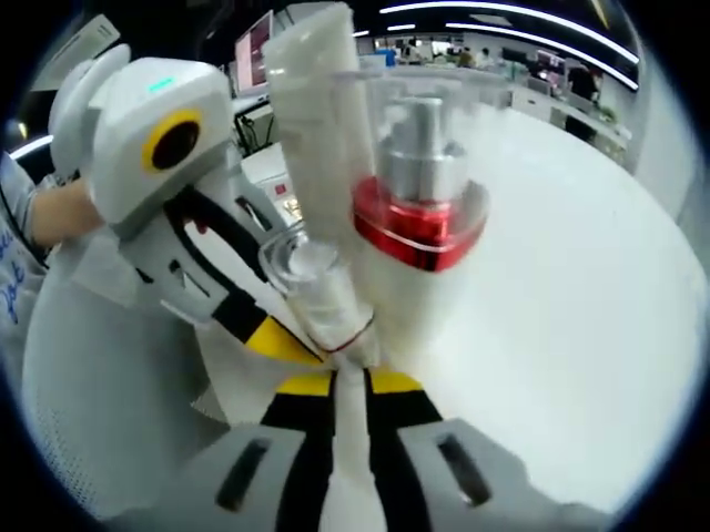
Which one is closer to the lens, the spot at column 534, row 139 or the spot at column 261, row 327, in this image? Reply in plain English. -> The spot at column 261, row 327 is nearer the lens.
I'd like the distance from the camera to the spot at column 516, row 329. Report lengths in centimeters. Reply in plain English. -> Roughly 15.0 centimetres from the viewpoint.
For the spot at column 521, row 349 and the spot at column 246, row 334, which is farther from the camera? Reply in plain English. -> That's the spot at column 521, row 349.
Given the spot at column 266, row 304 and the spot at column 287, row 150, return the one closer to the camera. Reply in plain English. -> The spot at column 287, row 150 sits closer.
